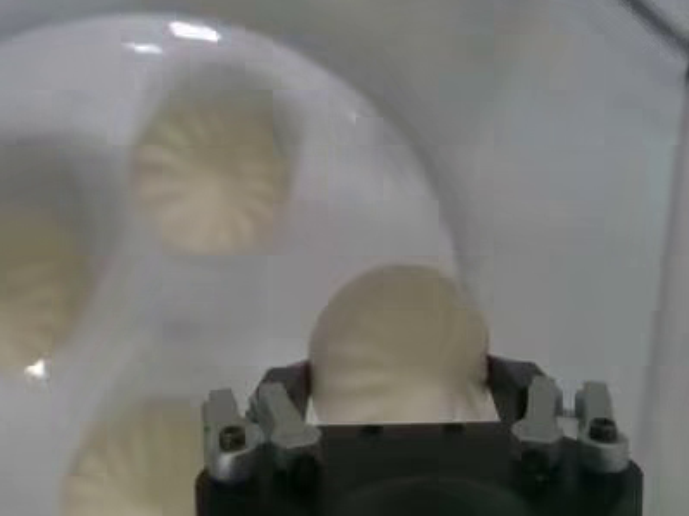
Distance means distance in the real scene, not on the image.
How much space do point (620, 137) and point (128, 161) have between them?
0.330 m

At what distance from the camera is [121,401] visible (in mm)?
309

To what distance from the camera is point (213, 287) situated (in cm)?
32.1

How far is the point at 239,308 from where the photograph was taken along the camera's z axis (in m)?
0.325

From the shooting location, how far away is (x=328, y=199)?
1.103ft

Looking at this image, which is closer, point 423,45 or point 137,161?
point 137,161

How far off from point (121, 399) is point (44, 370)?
0.132 feet

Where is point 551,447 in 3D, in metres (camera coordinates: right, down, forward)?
(0.055, 0.050, 0.147)

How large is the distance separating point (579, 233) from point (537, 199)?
0.137ft

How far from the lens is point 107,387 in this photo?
1.009ft

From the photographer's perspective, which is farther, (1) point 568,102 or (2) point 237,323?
(1) point 568,102

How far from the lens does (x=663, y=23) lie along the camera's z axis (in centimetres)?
40.8

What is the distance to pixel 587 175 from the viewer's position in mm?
392

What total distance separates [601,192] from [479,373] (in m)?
0.236

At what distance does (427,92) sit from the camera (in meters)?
0.359

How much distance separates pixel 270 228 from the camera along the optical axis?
32.7cm

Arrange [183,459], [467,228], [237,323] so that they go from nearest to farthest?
[183,459], [237,323], [467,228]

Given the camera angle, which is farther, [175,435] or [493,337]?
[493,337]

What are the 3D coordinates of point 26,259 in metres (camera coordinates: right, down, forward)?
(-0.154, 0.001, 0.287)

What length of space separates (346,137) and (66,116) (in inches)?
5.72

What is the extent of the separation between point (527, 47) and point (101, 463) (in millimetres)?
355

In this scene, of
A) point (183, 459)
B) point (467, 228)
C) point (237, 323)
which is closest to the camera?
point (183, 459)

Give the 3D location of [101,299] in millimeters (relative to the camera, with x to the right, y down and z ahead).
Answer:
(-126, 21, 305)
